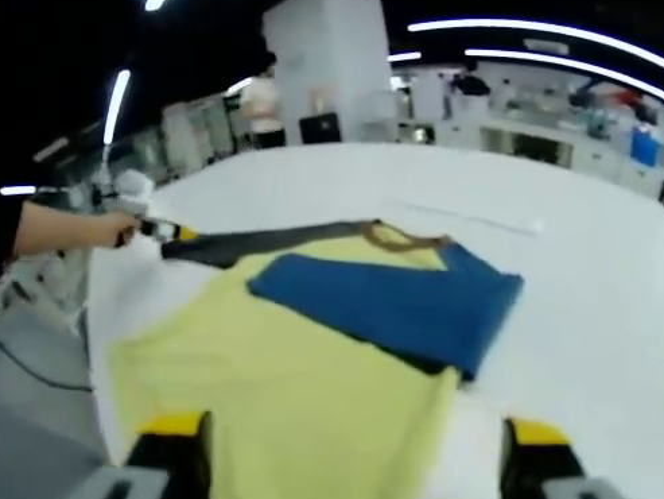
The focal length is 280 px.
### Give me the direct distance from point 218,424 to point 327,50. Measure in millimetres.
It comes to 3124mm.

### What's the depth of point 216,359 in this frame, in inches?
Maybe 9.9in.

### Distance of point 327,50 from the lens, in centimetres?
It's 239.6cm away.

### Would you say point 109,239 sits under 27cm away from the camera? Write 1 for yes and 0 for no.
0

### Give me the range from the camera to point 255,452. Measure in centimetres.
Roughly 16.1cm from the viewpoint.

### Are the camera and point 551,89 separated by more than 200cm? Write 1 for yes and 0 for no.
1

